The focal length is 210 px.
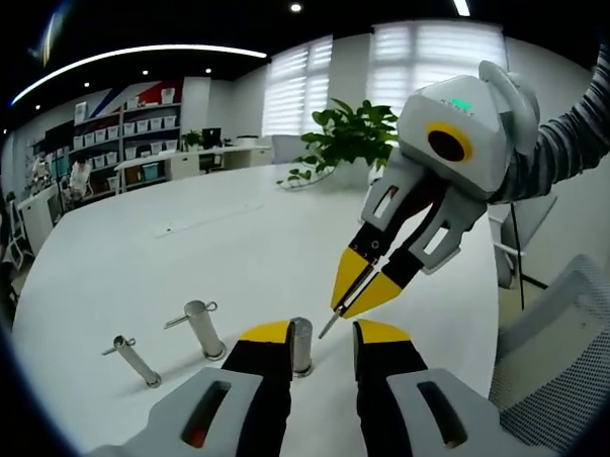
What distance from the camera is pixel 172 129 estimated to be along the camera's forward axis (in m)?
3.910

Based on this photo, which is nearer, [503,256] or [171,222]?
[171,222]

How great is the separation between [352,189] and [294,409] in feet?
2.511

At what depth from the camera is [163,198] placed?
625mm

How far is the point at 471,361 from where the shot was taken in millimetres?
148

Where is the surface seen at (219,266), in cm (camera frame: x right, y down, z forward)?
(-13.5, 5.9, 31.4)

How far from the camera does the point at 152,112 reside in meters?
3.432

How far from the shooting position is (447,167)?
0.105 meters

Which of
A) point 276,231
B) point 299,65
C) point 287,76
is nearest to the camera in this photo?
point 276,231

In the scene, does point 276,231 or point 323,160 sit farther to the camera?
point 323,160

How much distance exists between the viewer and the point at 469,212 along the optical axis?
0.368 ft

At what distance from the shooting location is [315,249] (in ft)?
1.246

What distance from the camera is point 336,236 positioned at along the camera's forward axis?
430mm

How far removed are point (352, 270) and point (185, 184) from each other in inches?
34.73

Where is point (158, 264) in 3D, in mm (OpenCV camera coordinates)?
(-250, 60, 298)

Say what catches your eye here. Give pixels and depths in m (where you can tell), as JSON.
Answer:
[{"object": "thin cotter pin", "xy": [329, 326]}, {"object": "upright metal pin", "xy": [301, 346], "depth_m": 0.145}]

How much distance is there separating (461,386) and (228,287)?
0.279 meters

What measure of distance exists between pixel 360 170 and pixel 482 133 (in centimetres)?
80.3
